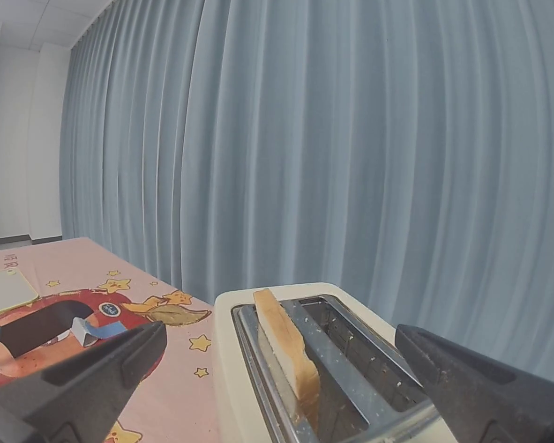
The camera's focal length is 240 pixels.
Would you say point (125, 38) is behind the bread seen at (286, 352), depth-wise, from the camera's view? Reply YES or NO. YES
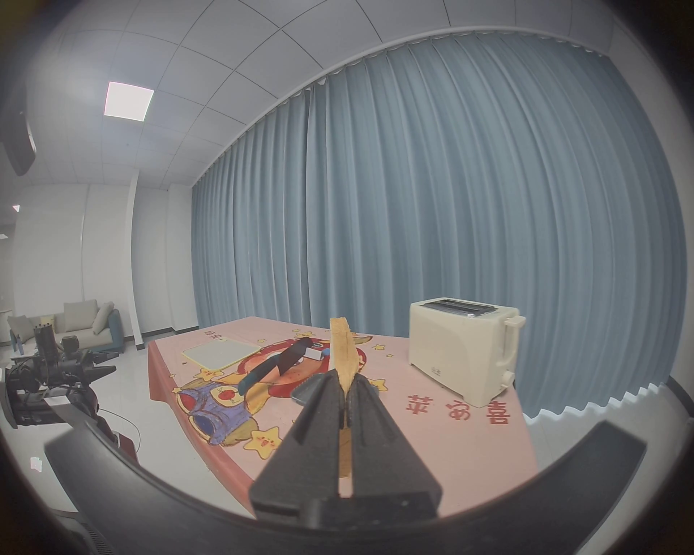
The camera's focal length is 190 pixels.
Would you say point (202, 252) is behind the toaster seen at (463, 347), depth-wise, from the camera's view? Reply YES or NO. YES
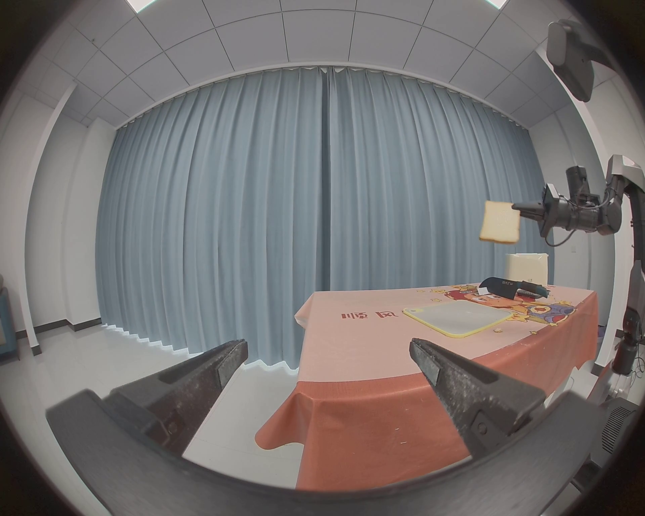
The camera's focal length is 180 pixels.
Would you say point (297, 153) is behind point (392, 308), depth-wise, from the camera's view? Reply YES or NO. YES
